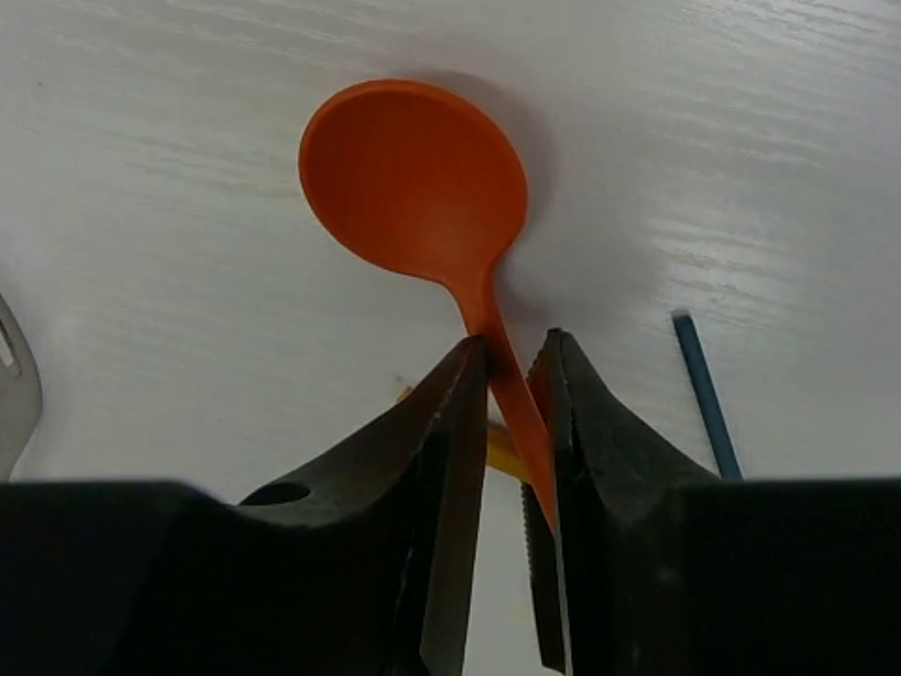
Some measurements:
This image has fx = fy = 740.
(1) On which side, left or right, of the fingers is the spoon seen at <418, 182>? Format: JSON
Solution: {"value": "left"}
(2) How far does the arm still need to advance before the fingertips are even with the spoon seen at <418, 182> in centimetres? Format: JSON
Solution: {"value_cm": 1.9}
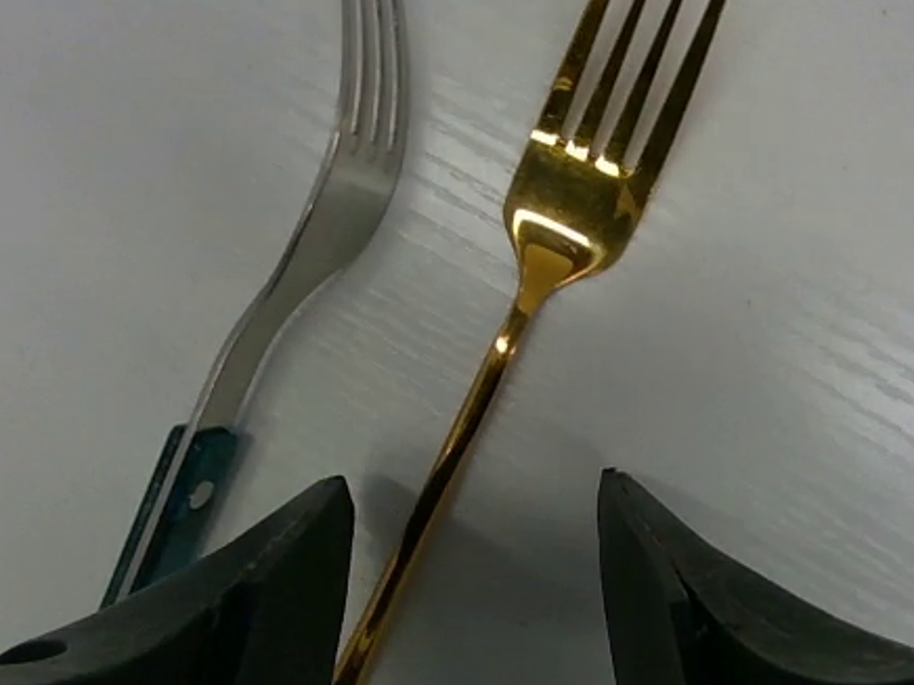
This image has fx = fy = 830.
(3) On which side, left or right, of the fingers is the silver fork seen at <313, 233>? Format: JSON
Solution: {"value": "left"}
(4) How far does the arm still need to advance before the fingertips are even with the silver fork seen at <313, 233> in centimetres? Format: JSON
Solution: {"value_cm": 3.1}
